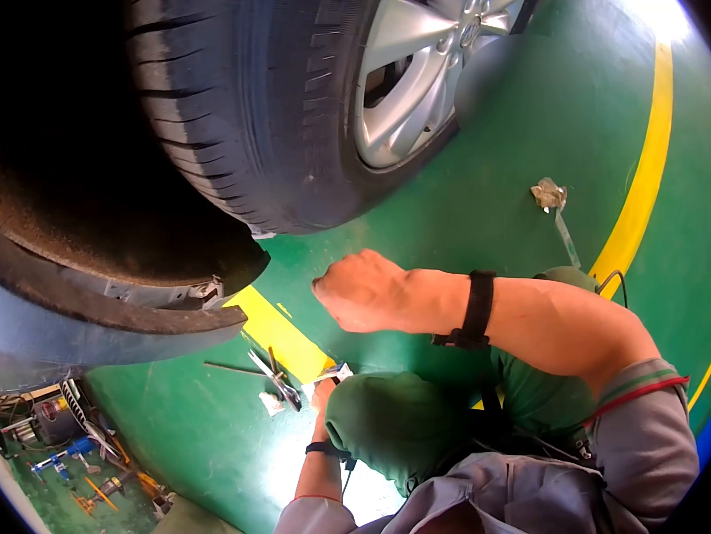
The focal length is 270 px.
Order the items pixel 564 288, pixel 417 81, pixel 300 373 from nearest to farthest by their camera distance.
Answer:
pixel 564 288
pixel 417 81
pixel 300 373

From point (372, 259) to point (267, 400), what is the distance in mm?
609

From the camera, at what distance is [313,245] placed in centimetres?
65.5

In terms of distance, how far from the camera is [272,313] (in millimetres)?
690

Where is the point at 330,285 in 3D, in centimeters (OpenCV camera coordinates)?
(-2.6, 1.9, 28.1)

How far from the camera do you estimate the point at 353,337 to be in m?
0.663

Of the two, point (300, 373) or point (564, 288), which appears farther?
point (300, 373)

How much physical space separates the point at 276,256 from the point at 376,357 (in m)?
0.356

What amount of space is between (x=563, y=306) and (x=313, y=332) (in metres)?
0.589

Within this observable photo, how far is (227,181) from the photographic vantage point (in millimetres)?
143

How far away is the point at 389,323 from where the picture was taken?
0.254 m

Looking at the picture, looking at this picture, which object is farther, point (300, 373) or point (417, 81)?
point (300, 373)

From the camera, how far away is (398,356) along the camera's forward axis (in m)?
0.626

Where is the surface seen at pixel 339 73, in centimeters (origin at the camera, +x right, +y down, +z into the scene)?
(-0.8, -10.4, 12.1)

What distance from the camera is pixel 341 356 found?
2.189ft

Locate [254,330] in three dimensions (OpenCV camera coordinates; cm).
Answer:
(-27.7, 17.8, 70.5)

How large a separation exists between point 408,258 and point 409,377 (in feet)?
0.974

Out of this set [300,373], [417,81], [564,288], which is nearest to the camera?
[564,288]

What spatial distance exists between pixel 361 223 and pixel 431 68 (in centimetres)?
40.4

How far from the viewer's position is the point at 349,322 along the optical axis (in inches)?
10.92

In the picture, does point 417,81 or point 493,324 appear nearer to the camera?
point 493,324

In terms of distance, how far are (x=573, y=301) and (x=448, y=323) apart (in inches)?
4.63

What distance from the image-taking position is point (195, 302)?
27.1 centimetres
